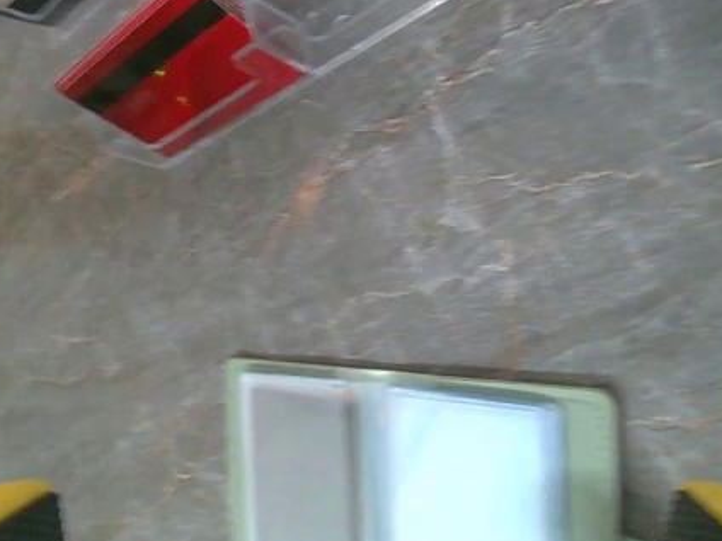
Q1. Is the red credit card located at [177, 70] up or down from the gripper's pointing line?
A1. Go up.

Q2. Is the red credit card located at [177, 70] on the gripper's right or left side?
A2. The answer is left.

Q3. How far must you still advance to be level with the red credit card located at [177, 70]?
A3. Approx. 0.189 m.

